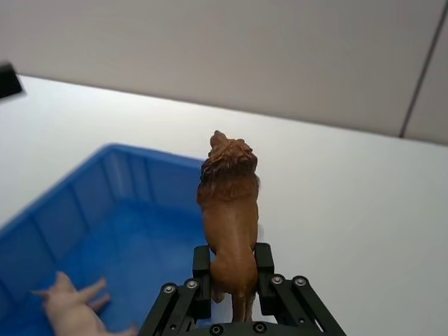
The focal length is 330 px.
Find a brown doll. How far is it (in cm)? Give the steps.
Position in the image: (228, 213)
Opposite edges: (204, 225), (258, 226)
Span in pixels = √((258 − 204)² + (226 − 225)²) = 54 px
True span ≈ 2.7 cm
Distance = focal length × true span / span in pixels = 330 × 2.7 / 54 = 16.5 cm
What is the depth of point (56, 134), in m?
0.522
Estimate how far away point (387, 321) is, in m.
0.268
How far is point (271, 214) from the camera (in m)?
0.373
